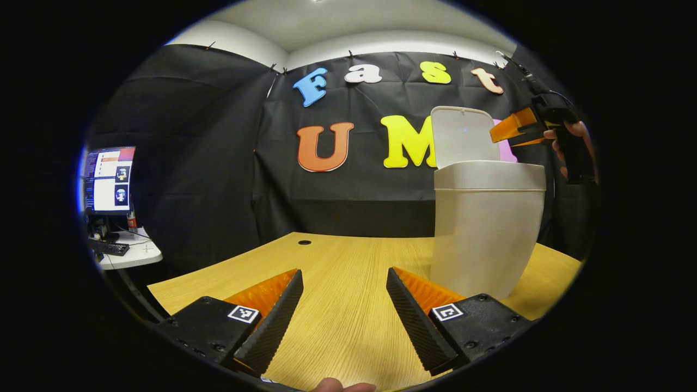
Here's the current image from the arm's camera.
Question: Give me the range from the camera to pixel column 309, row 158.
Answer: around 81.8 cm

Question: Pixel column 284, row 305 is less than 6 cm from camera, true?
Answer: nope

Question: Please give distance of pixel column 235, row 188 from pixel column 401, row 277.
Answer: around 83.6 cm

Question: Pixel column 291, row 137 — depth?
Answer: around 84.0 cm

Question: Any idea how far pixel column 291, row 137 is from pixel column 309, row 158?
Answer: around 18.4 cm

